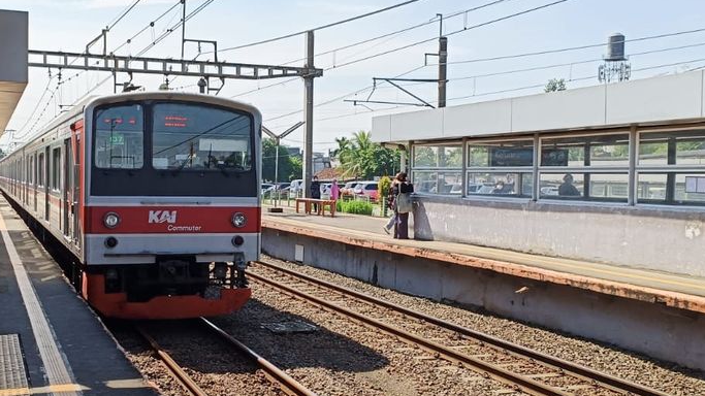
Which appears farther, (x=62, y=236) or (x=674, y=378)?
(x=62, y=236)

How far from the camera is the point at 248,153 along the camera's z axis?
9.89 meters

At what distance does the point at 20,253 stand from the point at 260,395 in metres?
11.8

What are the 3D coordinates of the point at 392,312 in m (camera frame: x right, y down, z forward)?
(0.58, 1.70, 11.89)

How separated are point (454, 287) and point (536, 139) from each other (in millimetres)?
2985

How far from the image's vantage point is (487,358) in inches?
357

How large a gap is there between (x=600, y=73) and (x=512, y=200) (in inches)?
798

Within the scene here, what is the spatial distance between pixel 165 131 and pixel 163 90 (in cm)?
50

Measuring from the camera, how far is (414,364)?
8565 millimetres

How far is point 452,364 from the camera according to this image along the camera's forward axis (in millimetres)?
8654

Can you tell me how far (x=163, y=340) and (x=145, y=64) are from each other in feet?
56.9

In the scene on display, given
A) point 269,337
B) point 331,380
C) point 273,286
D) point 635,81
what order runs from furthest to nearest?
1. point 273,286
2. point 635,81
3. point 269,337
4. point 331,380

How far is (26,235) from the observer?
72.4 ft

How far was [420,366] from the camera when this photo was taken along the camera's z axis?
8492 mm

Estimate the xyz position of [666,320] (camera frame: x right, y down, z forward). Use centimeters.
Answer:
(353, 139, 946)

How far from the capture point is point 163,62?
25.0 meters

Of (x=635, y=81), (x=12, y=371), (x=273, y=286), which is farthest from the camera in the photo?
(x=273, y=286)

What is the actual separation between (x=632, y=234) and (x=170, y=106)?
7.09 meters

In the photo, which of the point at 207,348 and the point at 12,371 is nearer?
the point at 12,371

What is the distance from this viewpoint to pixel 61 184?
36.8 feet

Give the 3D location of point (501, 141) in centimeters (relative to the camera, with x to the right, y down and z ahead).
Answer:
(272, -104, 1510)

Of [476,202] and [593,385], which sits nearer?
[593,385]

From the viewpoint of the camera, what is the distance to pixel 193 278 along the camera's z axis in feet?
31.2
